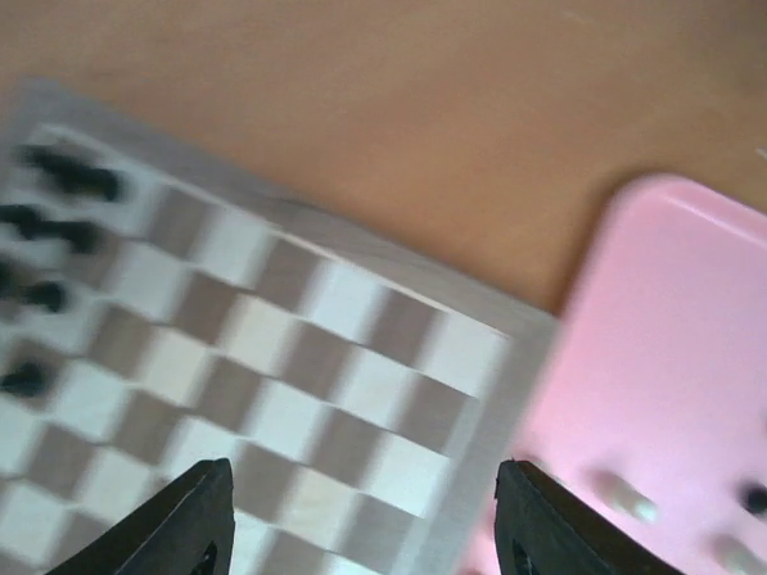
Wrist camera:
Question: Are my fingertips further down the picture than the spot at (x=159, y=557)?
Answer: No.

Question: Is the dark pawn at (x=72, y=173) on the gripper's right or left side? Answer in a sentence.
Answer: That's left.

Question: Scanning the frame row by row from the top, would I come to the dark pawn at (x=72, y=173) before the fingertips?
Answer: Yes.

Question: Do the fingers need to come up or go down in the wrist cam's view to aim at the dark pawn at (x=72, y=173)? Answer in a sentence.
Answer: Go up to aim at the dark pawn at (x=72, y=173).

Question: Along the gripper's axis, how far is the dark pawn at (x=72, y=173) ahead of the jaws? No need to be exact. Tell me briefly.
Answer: 16 centimetres forward.

